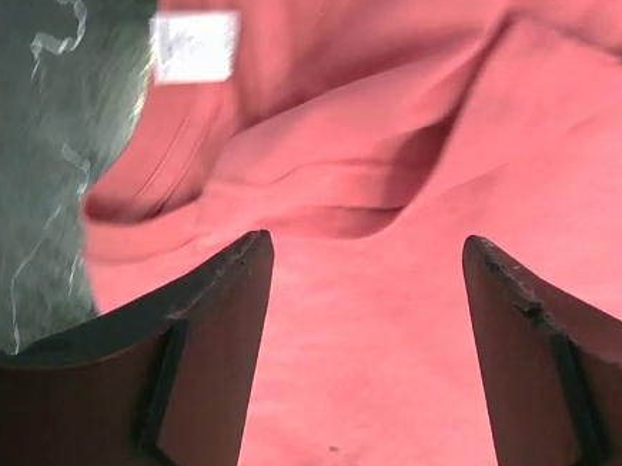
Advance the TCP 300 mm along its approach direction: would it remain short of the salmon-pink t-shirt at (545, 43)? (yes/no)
no
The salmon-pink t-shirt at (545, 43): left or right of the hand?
right
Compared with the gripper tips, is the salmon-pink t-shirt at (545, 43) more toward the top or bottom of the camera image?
top
